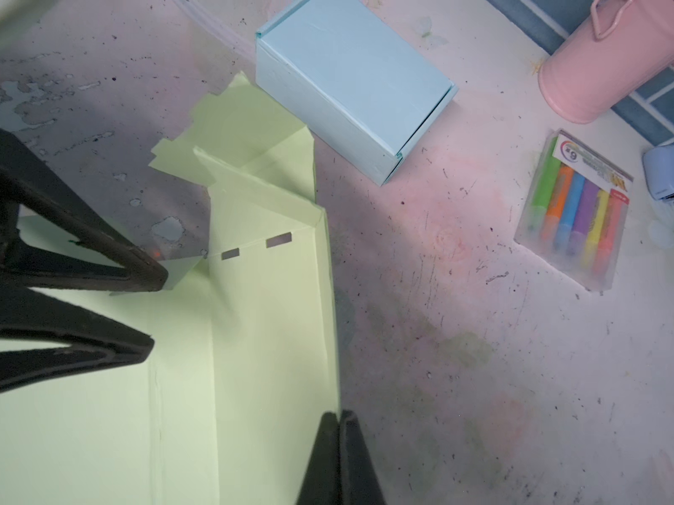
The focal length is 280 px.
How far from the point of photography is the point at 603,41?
29.5 cm

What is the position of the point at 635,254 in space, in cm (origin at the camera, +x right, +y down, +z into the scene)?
(33.5, 0.2, 32.2)

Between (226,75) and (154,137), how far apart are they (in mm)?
87

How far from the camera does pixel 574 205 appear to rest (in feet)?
0.973

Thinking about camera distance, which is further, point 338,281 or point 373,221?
point 373,221

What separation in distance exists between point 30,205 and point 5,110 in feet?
0.646

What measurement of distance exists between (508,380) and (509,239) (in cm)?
12.7

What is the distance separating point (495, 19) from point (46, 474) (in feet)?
1.909

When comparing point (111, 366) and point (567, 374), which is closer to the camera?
point (111, 366)

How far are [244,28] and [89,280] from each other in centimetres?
27.1

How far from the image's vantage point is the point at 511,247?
0.288 metres

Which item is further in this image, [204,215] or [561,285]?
[561,285]

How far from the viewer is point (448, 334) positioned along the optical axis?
248mm

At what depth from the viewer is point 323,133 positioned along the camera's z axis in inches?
10.50

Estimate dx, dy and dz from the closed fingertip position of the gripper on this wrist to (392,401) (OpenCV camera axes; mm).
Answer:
(46, 57, 130)

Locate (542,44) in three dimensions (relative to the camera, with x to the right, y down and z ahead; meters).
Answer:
(0.287, -0.272, 0.412)

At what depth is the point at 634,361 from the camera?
0.930 ft

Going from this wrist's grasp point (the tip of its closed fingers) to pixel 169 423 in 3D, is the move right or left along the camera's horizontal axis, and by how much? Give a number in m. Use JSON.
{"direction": "left", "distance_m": 0.097}

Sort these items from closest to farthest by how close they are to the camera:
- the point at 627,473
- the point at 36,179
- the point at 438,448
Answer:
1. the point at 36,179
2. the point at 438,448
3. the point at 627,473

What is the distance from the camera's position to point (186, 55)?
26.8 cm

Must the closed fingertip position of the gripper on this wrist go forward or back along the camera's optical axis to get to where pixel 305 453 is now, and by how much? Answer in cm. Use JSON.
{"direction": "forward", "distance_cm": 2.7}

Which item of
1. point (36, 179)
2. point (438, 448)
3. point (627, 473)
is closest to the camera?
point (36, 179)

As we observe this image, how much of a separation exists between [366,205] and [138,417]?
0.219m

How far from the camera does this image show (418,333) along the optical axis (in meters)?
0.243

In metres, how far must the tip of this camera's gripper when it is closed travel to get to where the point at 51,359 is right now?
0.106

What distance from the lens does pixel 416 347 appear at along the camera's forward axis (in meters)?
0.239

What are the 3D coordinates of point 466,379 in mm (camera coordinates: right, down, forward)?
(110, 102, 241)
